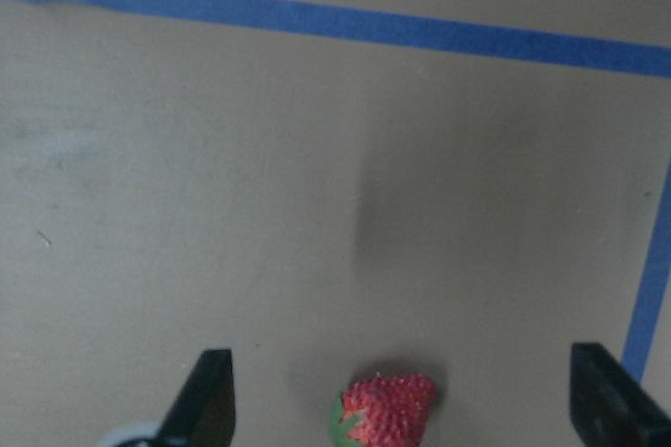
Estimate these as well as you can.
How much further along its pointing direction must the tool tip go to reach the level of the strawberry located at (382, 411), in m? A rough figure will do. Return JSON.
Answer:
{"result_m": 0.02}
